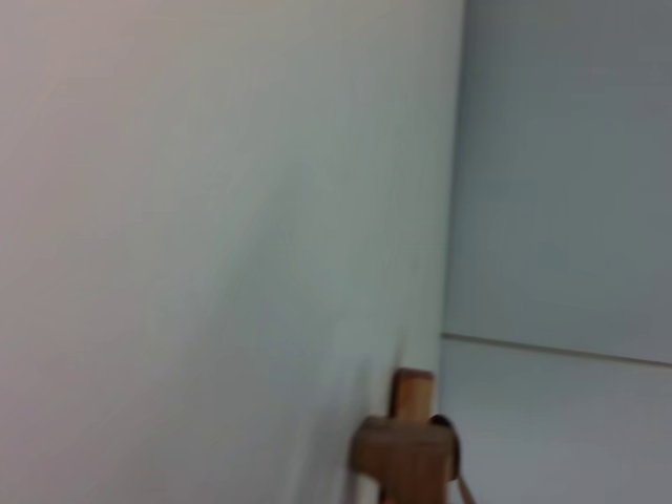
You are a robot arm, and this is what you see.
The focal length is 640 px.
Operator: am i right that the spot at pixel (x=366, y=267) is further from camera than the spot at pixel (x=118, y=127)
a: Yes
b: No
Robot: a
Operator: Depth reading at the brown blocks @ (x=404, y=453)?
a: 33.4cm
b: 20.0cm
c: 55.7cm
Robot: b
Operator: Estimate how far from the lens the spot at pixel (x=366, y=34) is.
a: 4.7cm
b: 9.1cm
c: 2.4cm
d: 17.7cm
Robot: d
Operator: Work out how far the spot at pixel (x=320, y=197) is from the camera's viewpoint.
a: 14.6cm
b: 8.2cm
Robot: a
